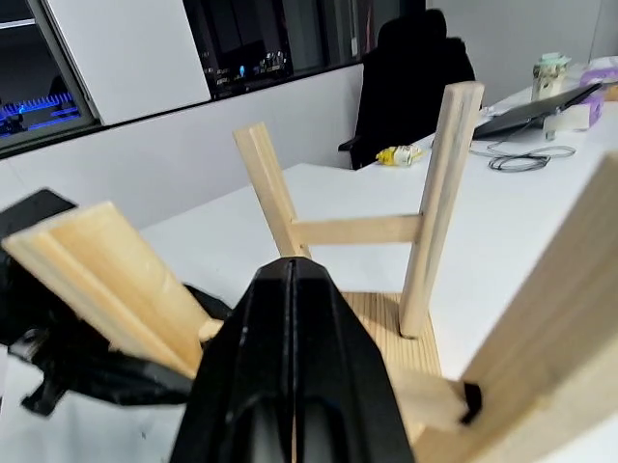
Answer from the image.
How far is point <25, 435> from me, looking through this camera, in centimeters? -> 30.0
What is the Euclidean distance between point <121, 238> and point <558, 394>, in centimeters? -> 15.4
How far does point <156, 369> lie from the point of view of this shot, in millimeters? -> 132
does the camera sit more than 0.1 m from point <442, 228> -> yes
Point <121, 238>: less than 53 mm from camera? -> no
